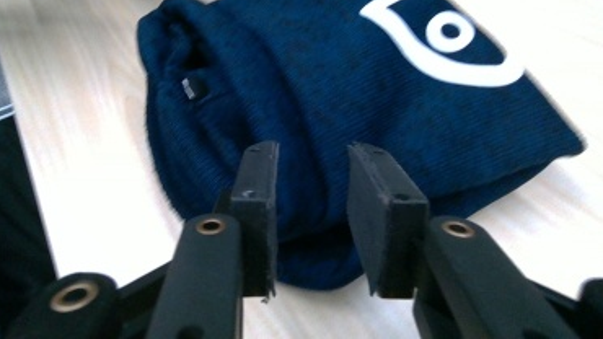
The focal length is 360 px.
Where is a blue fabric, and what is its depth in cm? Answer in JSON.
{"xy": [318, 82], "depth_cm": 13.7}
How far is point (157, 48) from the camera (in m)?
0.180
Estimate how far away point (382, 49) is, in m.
0.156
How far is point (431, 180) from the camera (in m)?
0.136
